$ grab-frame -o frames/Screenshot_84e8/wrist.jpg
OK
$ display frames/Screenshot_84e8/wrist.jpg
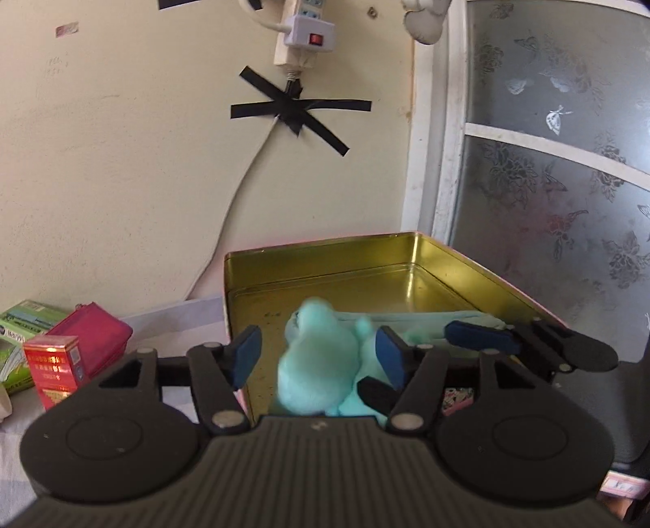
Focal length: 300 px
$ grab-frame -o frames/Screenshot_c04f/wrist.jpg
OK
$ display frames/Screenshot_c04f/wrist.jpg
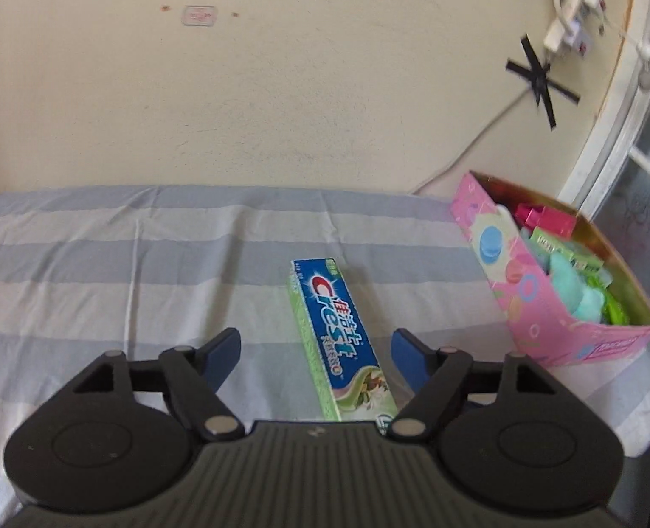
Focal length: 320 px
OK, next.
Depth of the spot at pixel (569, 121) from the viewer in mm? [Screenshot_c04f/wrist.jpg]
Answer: 459 millimeters
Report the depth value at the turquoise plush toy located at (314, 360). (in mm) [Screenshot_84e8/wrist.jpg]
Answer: 199 millimeters
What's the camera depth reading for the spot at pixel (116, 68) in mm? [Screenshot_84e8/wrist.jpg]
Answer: 238 millimeters
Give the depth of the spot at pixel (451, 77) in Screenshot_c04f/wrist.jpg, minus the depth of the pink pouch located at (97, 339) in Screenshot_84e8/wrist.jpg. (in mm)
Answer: 131 millimeters
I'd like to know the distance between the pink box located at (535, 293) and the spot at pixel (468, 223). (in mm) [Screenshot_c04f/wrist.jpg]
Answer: 175 millimeters
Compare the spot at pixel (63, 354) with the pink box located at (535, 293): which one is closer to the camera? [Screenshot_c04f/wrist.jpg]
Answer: the spot at pixel (63, 354)
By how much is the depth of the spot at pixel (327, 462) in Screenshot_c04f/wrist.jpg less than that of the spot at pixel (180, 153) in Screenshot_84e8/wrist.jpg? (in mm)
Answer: 280 millimeters
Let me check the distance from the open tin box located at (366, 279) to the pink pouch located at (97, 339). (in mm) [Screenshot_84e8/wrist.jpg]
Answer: 374 millimeters
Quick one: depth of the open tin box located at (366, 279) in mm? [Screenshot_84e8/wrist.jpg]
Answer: 462 millimeters
